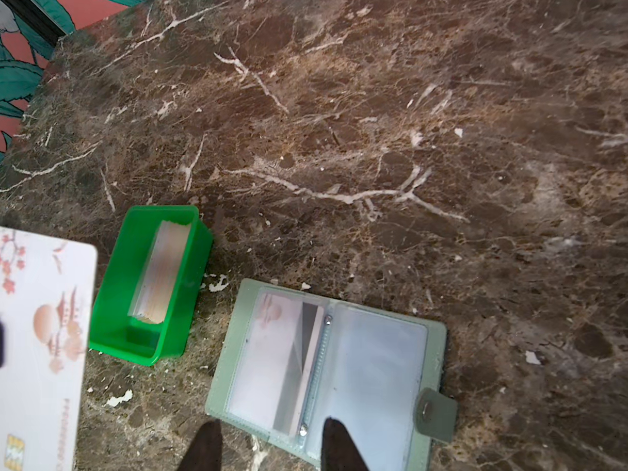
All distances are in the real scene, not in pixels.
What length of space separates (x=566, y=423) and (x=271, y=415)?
0.564ft

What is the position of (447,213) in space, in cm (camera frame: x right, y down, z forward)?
(9.5, -1.5, 26.9)

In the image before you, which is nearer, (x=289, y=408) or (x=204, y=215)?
(x=289, y=408)

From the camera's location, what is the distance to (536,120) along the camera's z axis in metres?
0.273

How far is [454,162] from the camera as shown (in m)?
0.281

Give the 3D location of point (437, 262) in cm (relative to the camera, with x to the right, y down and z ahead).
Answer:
(8.5, 1.9, 25.8)

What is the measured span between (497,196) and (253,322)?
7.78 inches

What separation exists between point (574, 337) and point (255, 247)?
0.744 feet

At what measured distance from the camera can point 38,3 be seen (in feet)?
2.112

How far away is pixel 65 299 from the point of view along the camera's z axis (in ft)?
0.352

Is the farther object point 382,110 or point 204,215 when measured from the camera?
point 204,215

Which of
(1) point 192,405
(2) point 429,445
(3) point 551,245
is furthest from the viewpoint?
(1) point 192,405

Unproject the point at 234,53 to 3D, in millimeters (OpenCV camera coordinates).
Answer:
(-102, -214, 432)

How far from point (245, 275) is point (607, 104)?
0.929 ft

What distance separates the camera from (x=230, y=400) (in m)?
0.258

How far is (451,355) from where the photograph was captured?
23.4 centimetres

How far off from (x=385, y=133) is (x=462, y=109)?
5.9 centimetres

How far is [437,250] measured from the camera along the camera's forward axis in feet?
0.855

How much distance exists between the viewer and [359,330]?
249 mm

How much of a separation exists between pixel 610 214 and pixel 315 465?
0.235 m

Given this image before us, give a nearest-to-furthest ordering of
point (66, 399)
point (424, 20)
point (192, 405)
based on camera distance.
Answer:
point (66, 399)
point (192, 405)
point (424, 20)

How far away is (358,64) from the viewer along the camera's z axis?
352 mm

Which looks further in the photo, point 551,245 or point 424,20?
point 424,20
